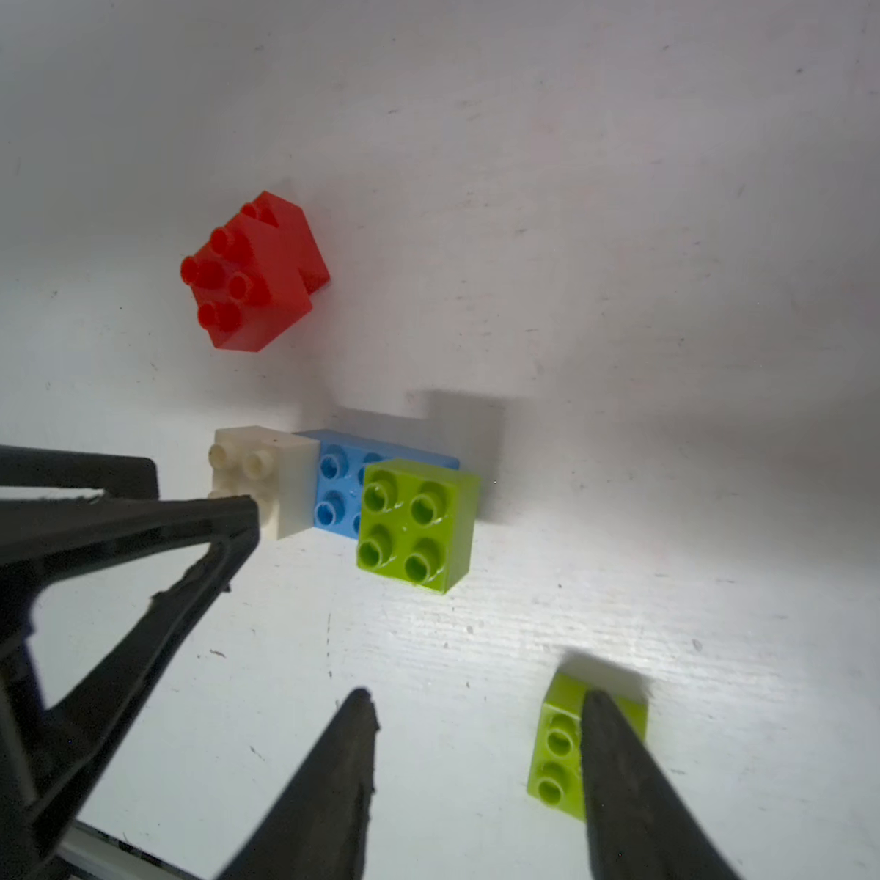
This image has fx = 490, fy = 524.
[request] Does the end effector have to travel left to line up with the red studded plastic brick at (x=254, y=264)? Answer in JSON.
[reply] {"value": true}
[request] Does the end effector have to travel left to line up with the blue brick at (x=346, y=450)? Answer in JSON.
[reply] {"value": true}
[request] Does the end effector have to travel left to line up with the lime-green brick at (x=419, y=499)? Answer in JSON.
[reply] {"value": true}
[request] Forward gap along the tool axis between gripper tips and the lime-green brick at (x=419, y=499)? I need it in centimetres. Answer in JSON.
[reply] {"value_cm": 6.0}
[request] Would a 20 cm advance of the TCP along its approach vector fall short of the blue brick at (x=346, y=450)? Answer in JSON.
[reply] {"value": false}
